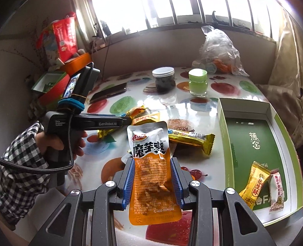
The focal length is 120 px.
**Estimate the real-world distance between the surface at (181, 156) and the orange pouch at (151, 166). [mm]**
Best guess: 85 mm.

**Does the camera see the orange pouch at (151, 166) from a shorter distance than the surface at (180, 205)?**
no

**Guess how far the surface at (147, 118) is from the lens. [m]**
It's about 0.246 m away.

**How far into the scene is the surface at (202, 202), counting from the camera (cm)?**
5.4 cm from the camera.

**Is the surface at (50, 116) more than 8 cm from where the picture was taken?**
yes

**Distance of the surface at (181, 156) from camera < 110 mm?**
no

